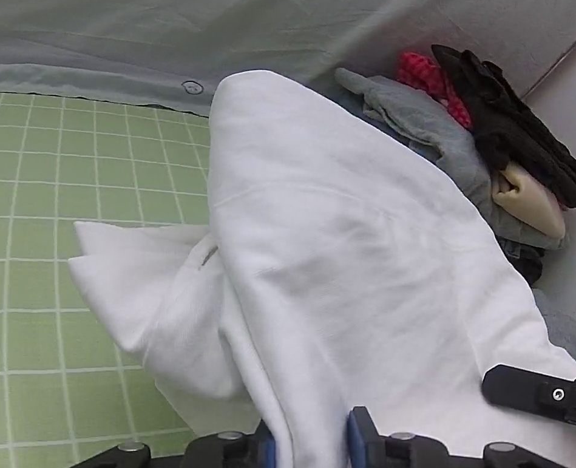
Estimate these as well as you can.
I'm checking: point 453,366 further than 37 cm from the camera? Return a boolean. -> False
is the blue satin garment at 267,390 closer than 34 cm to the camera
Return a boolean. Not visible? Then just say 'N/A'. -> N/A
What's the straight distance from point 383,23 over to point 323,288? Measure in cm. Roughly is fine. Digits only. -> 51
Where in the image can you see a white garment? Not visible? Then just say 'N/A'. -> 351,255
